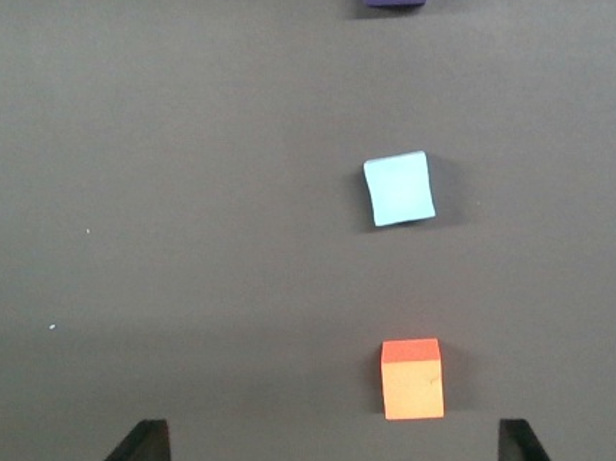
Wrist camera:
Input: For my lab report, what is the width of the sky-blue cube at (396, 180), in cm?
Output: Around 5.7 centimetres, I'd say.
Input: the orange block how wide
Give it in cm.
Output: Just about 5.9 centimetres.
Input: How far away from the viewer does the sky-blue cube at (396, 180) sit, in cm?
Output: Roughly 54.1 centimetres from the viewpoint.
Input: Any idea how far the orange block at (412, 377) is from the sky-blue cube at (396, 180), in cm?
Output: That's roughly 20.1 centimetres.
